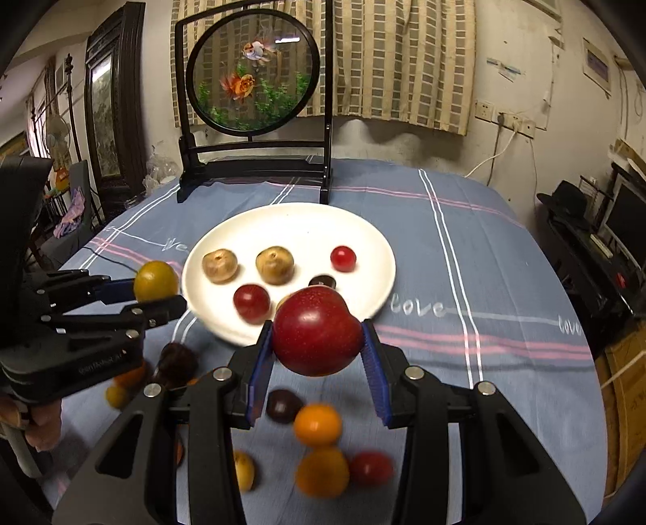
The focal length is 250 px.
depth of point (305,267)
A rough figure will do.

0.32 m

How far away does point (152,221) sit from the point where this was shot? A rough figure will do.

0.43 m

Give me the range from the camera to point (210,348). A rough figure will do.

0.23 m

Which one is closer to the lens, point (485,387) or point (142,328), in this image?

point (485,387)

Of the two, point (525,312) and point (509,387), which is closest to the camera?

point (509,387)

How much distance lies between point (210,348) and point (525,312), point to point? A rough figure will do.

0.38 m

